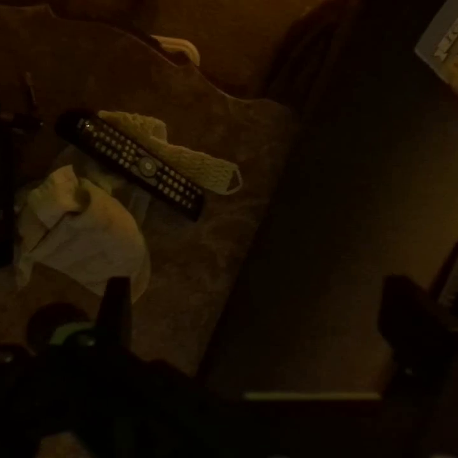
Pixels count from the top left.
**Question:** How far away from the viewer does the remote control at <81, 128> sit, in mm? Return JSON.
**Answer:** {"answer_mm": 536}

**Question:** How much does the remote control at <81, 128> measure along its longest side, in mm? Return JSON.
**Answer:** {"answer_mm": 211}

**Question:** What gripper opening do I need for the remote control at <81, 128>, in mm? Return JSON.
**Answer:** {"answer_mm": 43}

